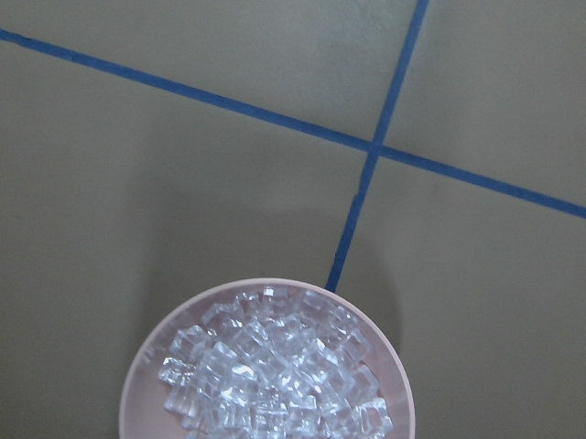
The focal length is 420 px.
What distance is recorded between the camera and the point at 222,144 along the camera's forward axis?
0.39 m

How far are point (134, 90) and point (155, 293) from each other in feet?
0.61

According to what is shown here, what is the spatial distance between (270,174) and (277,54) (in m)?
0.11

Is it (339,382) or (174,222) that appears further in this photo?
(174,222)

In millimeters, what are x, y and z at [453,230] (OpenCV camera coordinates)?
(144, 11, 383)

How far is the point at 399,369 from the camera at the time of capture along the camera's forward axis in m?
0.29

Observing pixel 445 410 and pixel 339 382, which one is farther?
pixel 445 410

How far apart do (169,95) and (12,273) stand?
21.7cm

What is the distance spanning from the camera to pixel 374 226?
0.38 meters

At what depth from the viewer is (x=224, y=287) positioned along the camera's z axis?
0.945ft

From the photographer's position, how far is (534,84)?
383mm

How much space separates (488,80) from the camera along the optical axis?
1.257 ft

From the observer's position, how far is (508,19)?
1.257ft

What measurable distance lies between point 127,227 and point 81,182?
0.192 ft

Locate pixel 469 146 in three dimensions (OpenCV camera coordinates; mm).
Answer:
(158, -65, 383)

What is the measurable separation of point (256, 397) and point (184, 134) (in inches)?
9.17

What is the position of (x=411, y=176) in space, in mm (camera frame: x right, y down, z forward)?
(106, -38, 383)

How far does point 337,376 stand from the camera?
1.053 ft

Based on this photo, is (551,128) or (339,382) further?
(551,128)

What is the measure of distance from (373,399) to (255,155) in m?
0.23

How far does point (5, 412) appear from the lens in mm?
385
